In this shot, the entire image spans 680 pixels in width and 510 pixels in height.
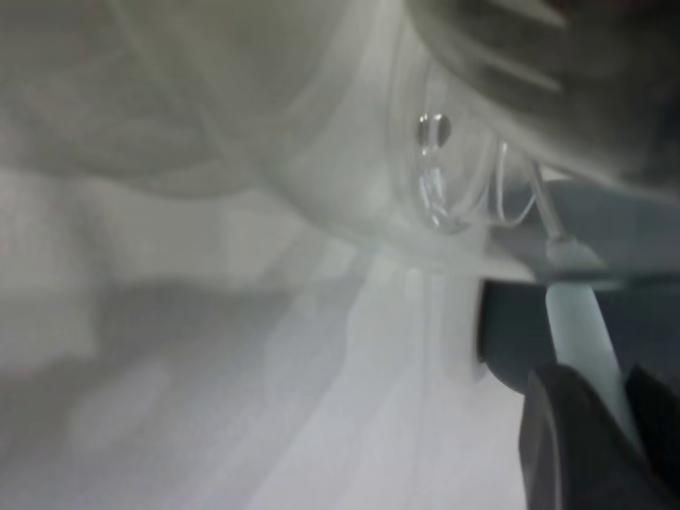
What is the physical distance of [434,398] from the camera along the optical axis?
25.1 cm

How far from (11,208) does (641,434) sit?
0.09m

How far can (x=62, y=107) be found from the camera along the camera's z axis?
0.279ft

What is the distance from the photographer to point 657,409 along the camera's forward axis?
0.343ft

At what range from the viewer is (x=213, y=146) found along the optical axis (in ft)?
0.37

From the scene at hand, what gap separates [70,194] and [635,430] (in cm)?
8.8

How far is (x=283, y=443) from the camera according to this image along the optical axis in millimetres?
160

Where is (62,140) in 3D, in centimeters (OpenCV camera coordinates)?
(-3.7, -1.6, 8.6)

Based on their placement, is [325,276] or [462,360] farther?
[462,360]

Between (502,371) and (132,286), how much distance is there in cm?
19.6

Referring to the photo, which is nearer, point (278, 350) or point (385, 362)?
point (278, 350)

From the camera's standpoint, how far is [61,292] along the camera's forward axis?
0.295ft

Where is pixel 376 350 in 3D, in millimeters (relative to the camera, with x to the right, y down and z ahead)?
(9, 27, 198)

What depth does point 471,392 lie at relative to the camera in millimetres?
290

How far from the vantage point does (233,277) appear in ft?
0.41

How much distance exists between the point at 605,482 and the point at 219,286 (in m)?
0.07

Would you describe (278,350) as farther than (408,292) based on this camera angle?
No
